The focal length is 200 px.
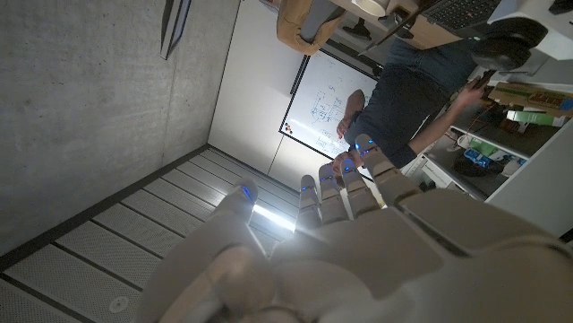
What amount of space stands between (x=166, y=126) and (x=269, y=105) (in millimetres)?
1064

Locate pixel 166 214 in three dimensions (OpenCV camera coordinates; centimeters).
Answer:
(-85.3, 28.2, 140.5)

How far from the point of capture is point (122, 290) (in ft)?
3.273

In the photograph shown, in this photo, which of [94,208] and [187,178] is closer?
[94,208]

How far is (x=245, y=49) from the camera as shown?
2.145 metres

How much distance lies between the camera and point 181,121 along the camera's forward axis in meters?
1.826

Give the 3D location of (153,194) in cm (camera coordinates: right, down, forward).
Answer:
(-100.0, 15.6, 148.1)

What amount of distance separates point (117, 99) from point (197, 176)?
2.640 ft

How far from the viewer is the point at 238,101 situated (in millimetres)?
2362

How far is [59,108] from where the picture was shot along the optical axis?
3.163 ft

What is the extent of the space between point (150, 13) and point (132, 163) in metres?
0.976

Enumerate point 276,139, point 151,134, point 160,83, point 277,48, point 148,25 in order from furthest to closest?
point 276,139 > point 277,48 > point 151,134 > point 160,83 > point 148,25

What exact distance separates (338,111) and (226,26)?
1.200 m

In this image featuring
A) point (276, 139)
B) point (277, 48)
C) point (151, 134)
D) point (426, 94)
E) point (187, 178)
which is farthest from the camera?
point (276, 139)

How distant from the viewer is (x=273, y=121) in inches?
91.16

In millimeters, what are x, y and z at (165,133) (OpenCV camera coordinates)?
(-1056, -303, 1714)

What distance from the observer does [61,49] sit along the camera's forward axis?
2.819ft

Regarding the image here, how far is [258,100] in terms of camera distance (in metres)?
2.289

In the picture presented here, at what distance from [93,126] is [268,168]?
65.30 inches

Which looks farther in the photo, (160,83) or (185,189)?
(185,189)

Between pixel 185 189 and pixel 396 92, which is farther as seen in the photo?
pixel 185 189

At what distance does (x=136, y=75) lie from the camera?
4.006ft

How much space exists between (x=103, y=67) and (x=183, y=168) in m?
0.925
